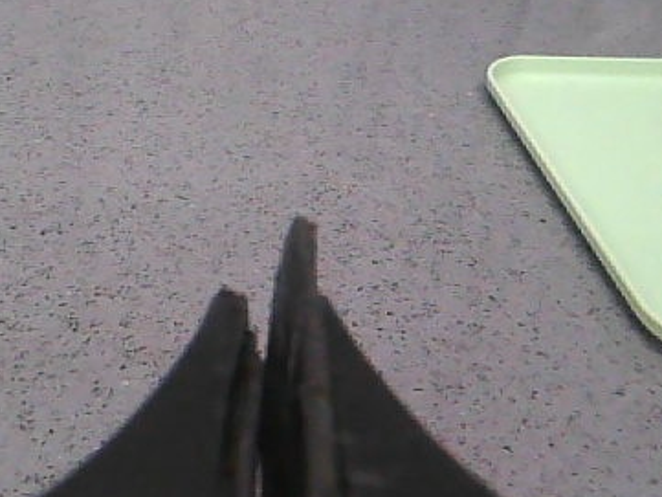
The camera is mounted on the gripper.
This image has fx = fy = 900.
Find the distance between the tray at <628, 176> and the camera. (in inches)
The tray at <628, 176> sits about 19.4 inches away.

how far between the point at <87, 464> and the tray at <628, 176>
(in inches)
Around 17.9 inches, point to point.

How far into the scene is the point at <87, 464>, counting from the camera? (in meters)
Approximately 0.078 meters.

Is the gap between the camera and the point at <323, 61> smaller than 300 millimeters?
nope

